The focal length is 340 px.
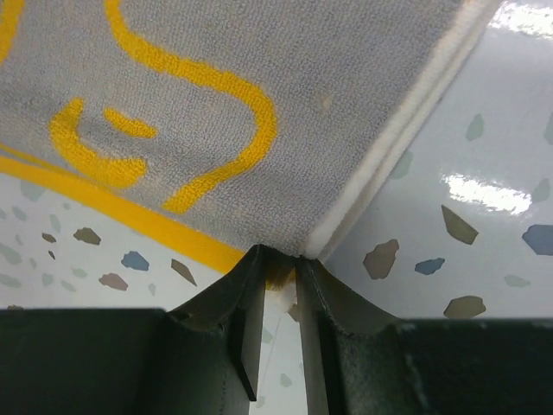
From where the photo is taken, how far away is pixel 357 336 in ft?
0.134

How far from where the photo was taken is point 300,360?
18.0cm

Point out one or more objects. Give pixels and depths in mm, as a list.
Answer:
- towel (259,87): 124 mm

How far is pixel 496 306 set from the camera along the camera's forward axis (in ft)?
0.442

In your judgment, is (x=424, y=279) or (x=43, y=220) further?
(x=43, y=220)

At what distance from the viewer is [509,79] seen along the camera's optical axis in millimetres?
104

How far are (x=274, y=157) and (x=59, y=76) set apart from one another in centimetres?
10.2

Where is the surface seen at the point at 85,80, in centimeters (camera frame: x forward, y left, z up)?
(14.2, 8.4, 5.6)

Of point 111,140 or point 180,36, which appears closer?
point 180,36

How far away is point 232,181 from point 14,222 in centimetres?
16.0

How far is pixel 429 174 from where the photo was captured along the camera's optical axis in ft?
0.401

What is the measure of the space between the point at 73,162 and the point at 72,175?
1.4 centimetres

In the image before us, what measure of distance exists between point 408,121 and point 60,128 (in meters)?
0.145

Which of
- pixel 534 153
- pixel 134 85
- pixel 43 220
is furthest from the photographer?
pixel 43 220

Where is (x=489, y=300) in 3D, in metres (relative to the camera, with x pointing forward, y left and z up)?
(0.135, -0.082, -0.035)

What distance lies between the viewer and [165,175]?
144 millimetres

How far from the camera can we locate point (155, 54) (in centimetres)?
13.0

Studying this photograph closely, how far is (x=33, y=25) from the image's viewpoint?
0.140 m
